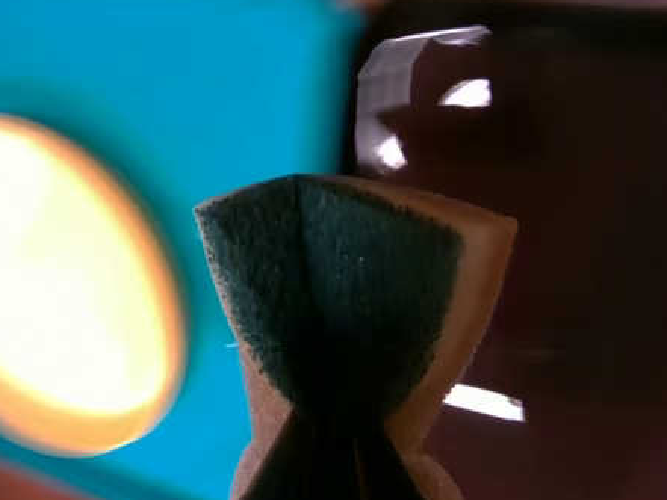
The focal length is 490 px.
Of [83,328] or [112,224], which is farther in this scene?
[83,328]

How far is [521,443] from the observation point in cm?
21.3

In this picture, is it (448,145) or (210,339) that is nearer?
(448,145)

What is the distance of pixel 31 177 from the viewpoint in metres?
0.247

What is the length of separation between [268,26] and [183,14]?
0.124ft

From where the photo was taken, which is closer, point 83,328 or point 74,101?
point 74,101

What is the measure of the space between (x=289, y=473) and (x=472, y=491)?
7.79 inches

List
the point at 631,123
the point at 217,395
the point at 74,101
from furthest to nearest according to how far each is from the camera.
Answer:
the point at 217,395 → the point at 74,101 → the point at 631,123

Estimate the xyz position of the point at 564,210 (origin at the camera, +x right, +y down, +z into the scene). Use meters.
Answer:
(0.083, -0.014, 0.176)

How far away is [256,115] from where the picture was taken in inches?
7.88

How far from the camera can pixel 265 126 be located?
200 millimetres

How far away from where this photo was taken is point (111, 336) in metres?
0.266

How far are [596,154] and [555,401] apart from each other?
0.331ft

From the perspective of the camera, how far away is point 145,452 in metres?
0.296

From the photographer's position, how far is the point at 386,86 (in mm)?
181

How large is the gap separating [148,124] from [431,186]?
0.127m

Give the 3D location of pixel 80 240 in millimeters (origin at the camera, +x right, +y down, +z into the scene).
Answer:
(-130, -5, 251)

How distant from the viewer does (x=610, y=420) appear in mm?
197

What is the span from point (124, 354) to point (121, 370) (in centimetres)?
1.2

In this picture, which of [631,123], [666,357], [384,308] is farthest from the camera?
[666,357]

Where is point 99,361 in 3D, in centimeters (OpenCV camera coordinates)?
(-13.2, 6.3, 27.5)

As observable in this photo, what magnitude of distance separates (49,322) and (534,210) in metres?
0.262

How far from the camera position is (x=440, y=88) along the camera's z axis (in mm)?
175
